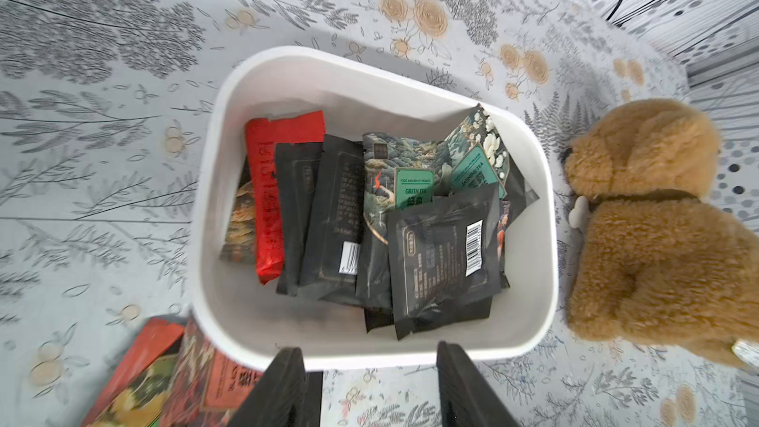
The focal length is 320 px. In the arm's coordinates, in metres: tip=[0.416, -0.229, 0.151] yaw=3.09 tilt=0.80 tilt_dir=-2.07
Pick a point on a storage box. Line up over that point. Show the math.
Storage box: at (349, 76)
Where the gripper would land: (283, 304)
Gap right in the picture ≈ 0.023 m
Gap up in the picture ≈ 0.136 m
Picture right, in the arm's axes = (cos(yaw), sin(yaw)) = (cos(3.09), sin(3.09)) = (-0.999, 0.052)
Picture up, in the arm's axes = (-sin(yaw), cos(yaw)) = (-0.052, -0.999)
Move = gap right · picture right + gap up · picture up = 0.023 · (-0.999, 0.052) + 0.136 · (-0.052, -0.999) = (-0.030, -0.135) m
New position = tip + move = (0.416, -0.229) + (-0.030, -0.135) = (0.386, -0.364) m
Length of the move = √((-0.030)² + (-0.135)²) = 0.138 m
Lined up before the move (within 0.02 m)? 0.138 ≥ 0.02, so no
